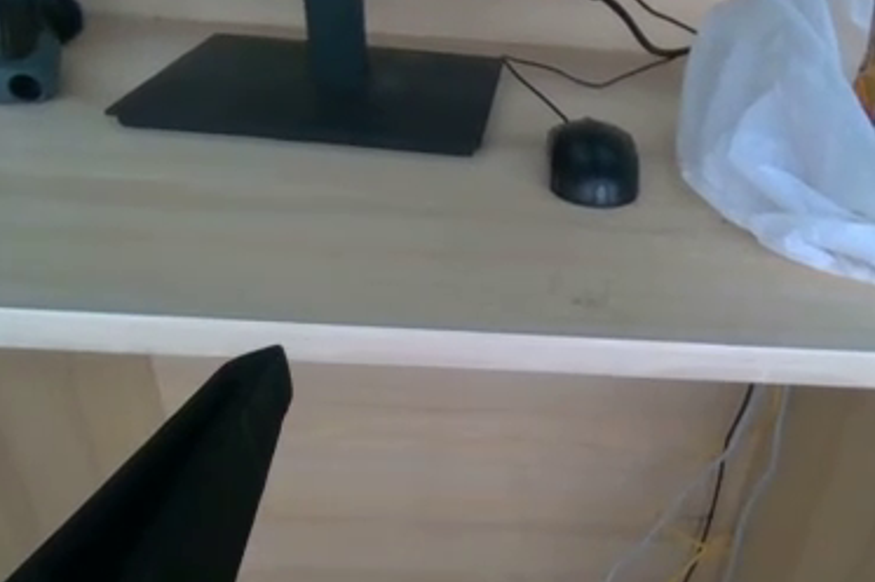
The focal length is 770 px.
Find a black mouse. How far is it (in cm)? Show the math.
Pixel: (592, 149)
Endpoints: (550, 164), (636, 164)
Apparent size = 636 - 550 = 86 px
Actual size: about 4.7 cm
Depth = focal length * actual size / apparent size = 770 * 4.7 / 86 = 42.1 cm
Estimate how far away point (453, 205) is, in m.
0.398
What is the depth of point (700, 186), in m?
0.414
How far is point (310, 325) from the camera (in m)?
0.309
